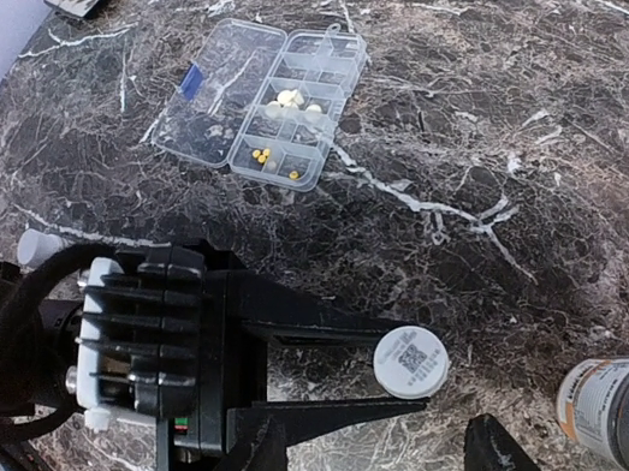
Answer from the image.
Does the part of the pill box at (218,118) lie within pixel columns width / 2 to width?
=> no
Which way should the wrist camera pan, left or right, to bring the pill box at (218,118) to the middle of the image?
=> left
